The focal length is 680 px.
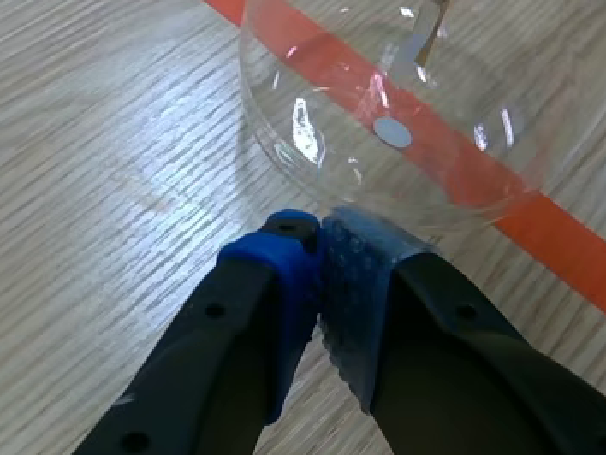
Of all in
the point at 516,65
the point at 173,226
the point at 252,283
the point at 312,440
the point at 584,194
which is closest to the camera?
the point at 252,283

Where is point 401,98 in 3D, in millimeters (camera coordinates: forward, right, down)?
(210, 30, -40)

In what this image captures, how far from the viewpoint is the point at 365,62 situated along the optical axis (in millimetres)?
215

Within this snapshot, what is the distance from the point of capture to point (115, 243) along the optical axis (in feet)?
0.572

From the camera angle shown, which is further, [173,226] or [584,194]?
[584,194]

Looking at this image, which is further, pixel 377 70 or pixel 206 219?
pixel 377 70

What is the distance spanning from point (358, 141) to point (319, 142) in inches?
0.47

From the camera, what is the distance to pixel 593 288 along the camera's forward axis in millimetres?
187

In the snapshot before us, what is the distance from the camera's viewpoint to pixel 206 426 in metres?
0.085

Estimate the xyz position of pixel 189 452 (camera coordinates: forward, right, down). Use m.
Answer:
(0.078, -0.013, 0.026)

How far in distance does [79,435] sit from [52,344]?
0.076 ft

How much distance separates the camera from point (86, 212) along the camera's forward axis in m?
0.177

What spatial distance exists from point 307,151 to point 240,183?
23 millimetres

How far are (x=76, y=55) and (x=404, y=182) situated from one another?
0.107 m

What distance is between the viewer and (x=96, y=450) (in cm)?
7.8

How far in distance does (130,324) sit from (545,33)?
170 millimetres

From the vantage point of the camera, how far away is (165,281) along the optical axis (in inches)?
6.75

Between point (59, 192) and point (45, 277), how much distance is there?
0.083 feet

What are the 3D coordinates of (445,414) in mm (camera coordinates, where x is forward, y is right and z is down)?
(107, 22, 29)

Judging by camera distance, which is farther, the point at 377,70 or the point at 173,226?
the point at 377,70

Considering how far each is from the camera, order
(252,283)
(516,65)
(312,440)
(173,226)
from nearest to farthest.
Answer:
(252,283)
(312,440)
(173,226)
(516,65)

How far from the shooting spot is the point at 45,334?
0.527 feet

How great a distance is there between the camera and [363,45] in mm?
218
